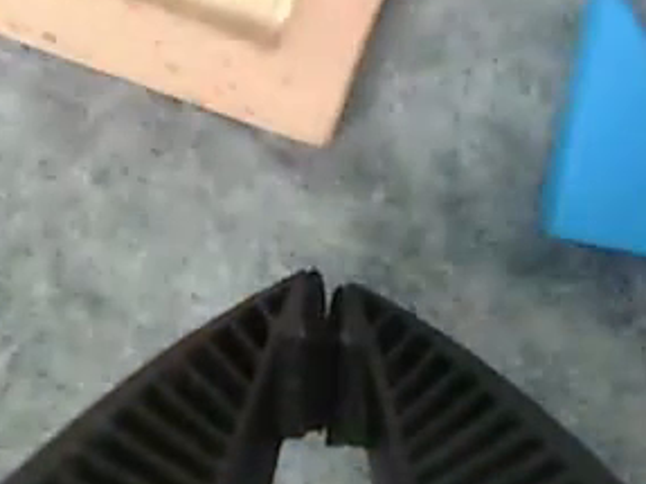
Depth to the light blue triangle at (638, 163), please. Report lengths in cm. 13
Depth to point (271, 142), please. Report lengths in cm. 13
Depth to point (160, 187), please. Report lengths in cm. 13
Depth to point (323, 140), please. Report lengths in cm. 12
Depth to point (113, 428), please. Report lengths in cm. 10
